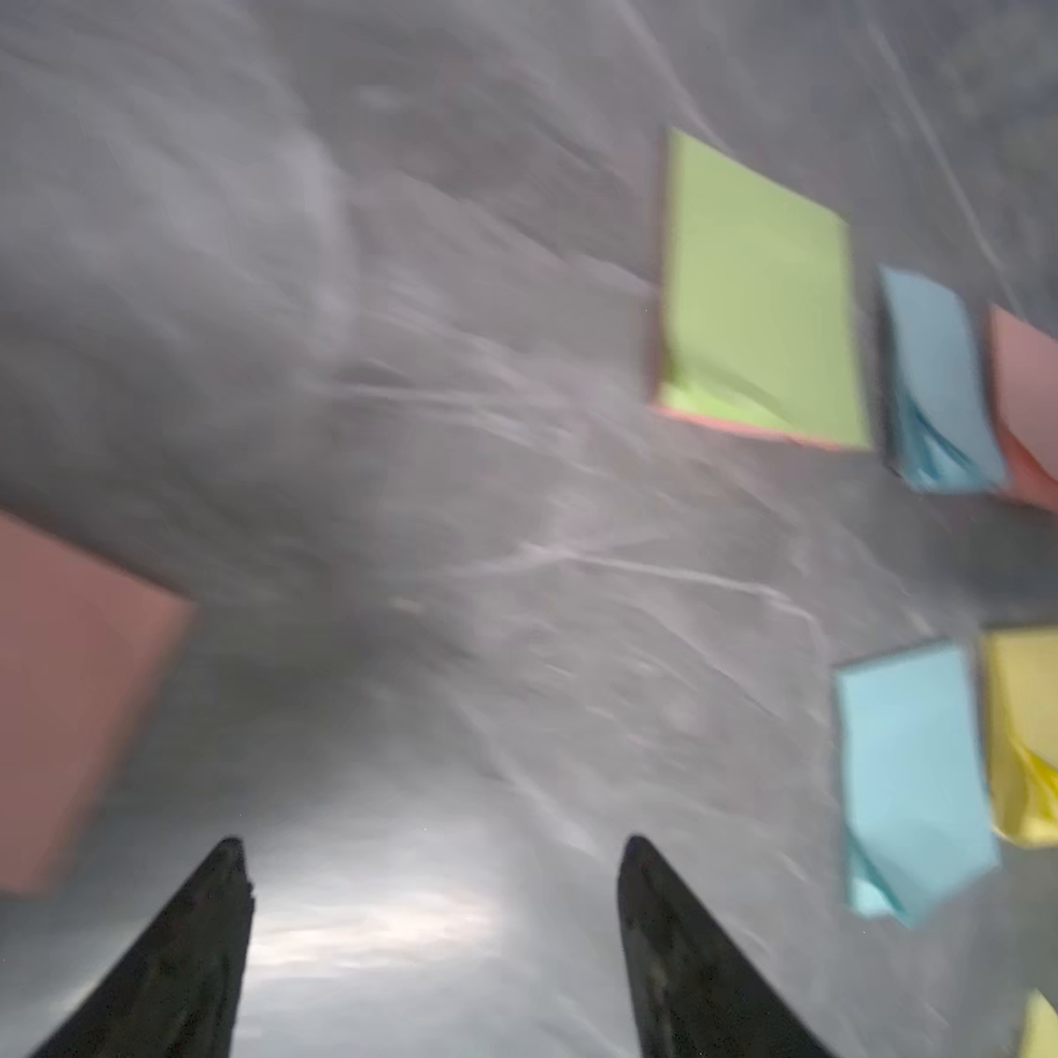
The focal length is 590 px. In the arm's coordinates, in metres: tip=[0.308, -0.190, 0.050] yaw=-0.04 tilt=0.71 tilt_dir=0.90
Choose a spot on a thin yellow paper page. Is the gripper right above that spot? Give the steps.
Thin yellow paper page: pixel (1057, 795)
Going straight down, the gripper lands at: (368, 796)
Gap right in the picture: about 0.282 m
Gap up in the picture: about -0.036 m
Picture right, in the arm's axes = (cos(yaw), sin(yaw)) = (cos(-0.04), sin(-0.04)) = (0.999, -0.040)
Picture up, in the arm's axes = (-sin(yaw), cos(yaw)) = (0.040, 0.999)
Move = gap right * picture right + gap up * picture up = 0.282 * (0.999, -0.040) + (-0.036) * (0.040, 0.999) = (0.280, -0.047) m
Goal = tip + move = (0.308, -0.190) + (0.280, -0.047) = (0.588, -0.237) m
Length of the move = sqrt(0.280^2 + (-0.047)^2) = 0.284 m
Lined up (within 0.02 m)? 0.284 >= 0.02, so no
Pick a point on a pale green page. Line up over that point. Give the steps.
Pale green page: pixel (763, 361)
Going straight down, the gripper lands at: (368, 796)
Gap right in the picture: about 0.130 m
Gap up in the picture: about 0.109 m
Picture right, in the arm's axes = (cos(yaw), sin(yaw)) = (cos(-0.04), sin(-0.04)) = (0.999, -0.040)
Picture up, in the arm's axes = (-sin(yaw), cos(yaw)) = (0.040, 0.999)
Move = gap right * picture right + gap up * picture up = 0.130 * (0.999, -0.040) + 0.109 * (0.040, 0.999) = (0.134, 0.104) m
Goal = tip + move = (0.308, -0.190) + (0.134, 0.104) = (0.442, -0.086) m
Length of the move = sqrt(0.134^2 + 0.104^2) = 0.170 m
Lined up before the move (within 0.02 m)? 0.170 >= 0.02, so no
